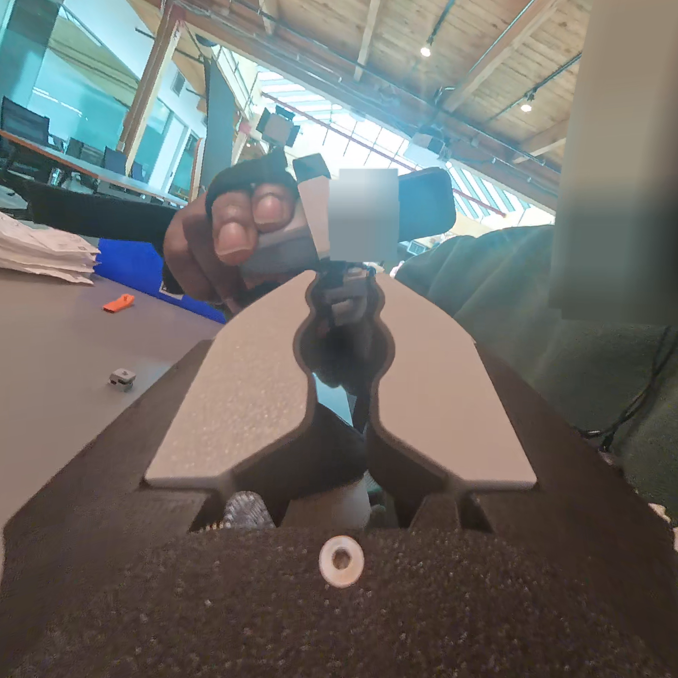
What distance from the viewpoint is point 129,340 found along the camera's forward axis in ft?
1.51

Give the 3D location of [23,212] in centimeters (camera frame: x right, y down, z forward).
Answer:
(-258.2, -105.6, 302.8)

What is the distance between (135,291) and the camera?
0.65m

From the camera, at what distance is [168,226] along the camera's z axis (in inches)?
8.42

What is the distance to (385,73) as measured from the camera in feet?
14.93

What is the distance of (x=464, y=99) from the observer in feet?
13.41

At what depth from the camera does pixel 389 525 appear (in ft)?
0.99

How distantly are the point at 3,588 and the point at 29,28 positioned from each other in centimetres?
707.9

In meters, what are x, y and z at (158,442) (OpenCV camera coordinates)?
(-0.033, 0.018, 0.071)

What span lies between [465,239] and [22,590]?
425mm

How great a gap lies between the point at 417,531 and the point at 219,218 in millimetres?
140

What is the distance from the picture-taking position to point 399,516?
0.30m

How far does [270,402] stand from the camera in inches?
3.09

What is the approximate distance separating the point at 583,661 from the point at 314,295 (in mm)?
97

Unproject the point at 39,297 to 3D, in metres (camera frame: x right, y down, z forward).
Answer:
(-0.369, -0.054, 0.464)

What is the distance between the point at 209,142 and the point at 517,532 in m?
1.24

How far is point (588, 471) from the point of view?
0.07 metres
